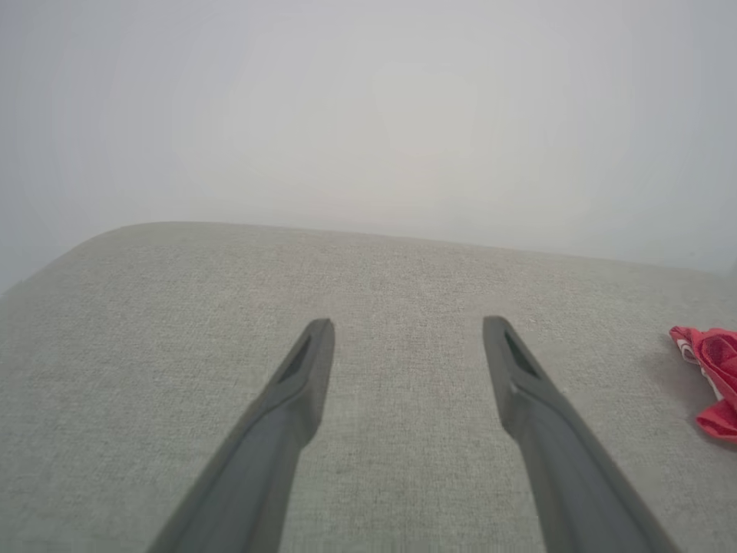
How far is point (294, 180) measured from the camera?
0.613 m

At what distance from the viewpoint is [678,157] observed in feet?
1.791

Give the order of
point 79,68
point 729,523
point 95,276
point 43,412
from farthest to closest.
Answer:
point 79,68, point 95,276, point 43,412, point 729,523

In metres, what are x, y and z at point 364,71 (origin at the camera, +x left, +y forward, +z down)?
(0.006, 0.515, -0.284)

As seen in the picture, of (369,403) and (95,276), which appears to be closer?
(369,403)

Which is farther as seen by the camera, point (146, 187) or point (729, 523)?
point (146, 187)

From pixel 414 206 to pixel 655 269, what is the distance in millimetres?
354

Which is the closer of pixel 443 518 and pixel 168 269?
pixel 443 518

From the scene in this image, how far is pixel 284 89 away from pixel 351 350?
16.79 inches

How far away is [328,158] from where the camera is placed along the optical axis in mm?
590

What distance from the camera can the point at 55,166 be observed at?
63.0 centimetres

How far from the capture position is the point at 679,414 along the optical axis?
0.755 feet

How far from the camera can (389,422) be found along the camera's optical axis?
226 millimetres

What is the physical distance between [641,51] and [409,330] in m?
0.530

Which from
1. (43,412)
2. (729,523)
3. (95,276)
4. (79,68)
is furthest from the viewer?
(79,68)

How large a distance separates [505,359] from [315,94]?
0.546 m

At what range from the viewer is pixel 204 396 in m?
0.242

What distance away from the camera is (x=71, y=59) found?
21.19 inches

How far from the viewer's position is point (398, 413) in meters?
0.231

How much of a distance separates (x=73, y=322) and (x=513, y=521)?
333 mm

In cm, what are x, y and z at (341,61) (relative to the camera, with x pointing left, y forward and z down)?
(3.7, 51.0, -29.4)

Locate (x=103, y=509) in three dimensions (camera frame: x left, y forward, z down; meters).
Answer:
(0.123, 0.187, 0.108)

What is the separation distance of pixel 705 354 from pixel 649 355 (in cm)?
5.0
